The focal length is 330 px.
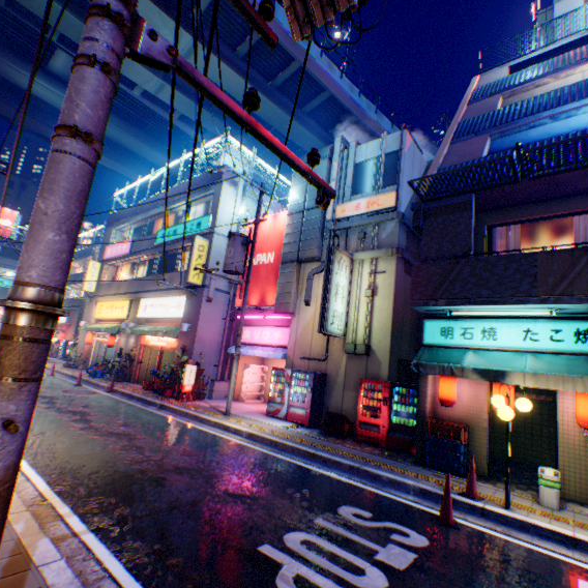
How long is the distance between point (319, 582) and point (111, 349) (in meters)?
27.6

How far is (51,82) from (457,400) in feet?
137

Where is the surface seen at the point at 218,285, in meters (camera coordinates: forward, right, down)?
(18.14, -4.03, -0.45)

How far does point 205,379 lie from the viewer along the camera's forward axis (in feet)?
56.4

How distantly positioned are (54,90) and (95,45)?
40.7 meters

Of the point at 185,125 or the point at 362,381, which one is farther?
the point at 185,125

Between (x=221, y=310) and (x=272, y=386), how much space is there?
5.89 metres

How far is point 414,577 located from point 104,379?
21.2m

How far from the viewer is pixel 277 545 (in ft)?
14.7

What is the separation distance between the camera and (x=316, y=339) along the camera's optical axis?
14.3 m

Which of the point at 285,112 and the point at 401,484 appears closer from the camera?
the point at 401,484

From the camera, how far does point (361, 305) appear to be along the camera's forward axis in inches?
522

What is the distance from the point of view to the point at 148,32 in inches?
85.5

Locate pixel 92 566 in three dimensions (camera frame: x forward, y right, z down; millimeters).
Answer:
(3637, -2228, 3030)

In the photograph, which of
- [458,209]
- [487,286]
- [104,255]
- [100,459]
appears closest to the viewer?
[100,459]

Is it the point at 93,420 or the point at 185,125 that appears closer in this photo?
the point at 93,420

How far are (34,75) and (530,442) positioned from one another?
14546mm

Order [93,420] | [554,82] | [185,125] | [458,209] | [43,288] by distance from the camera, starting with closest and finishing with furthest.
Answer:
[43,288] < [458,209] < [93,420] < [554,82] < [185,125]

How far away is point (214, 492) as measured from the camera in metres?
6.02

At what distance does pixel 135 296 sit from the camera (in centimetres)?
2253

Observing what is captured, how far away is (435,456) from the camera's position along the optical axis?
337 inches

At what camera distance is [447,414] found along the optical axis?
9.26 m

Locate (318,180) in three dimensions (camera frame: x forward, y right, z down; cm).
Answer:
(351, 26, -118)
